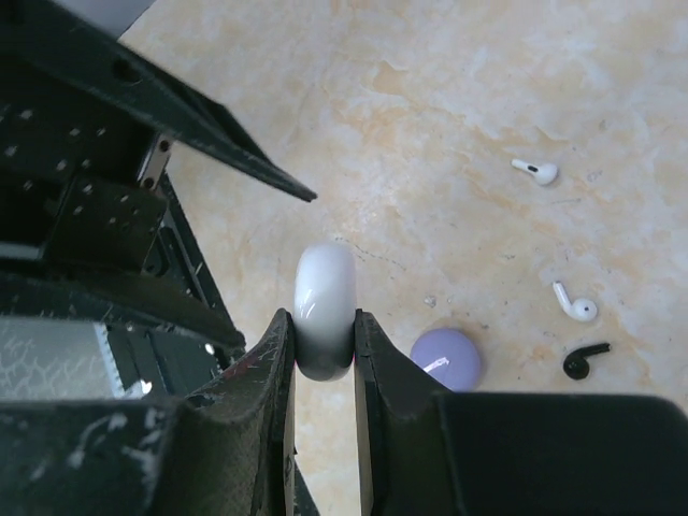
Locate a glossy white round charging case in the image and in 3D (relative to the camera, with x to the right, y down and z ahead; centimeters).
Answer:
(324, 301), at (-0.6, 1.2, 12.8)

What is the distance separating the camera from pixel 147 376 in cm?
41.3

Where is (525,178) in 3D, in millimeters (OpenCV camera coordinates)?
(135, -62, 314)

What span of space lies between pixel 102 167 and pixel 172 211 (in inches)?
10.87

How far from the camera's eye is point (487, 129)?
0.331m

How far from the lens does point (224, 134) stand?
0.162 meters

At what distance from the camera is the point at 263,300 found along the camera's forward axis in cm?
38.4

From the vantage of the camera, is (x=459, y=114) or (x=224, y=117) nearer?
(x=224, y=117)

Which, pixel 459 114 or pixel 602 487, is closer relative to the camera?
pixel 602 487

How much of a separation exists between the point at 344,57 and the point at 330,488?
0.378 m

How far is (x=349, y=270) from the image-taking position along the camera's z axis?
0.450 ft

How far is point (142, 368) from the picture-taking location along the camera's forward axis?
0.418 meters

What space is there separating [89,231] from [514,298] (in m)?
0.265

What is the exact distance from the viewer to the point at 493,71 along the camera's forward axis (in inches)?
13.33

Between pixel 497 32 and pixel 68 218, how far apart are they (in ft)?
1.116

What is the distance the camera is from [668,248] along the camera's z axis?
0.270 meters

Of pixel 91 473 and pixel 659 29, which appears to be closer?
pixel 91 473

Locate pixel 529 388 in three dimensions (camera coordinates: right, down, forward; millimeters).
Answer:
(127, 87, 287)
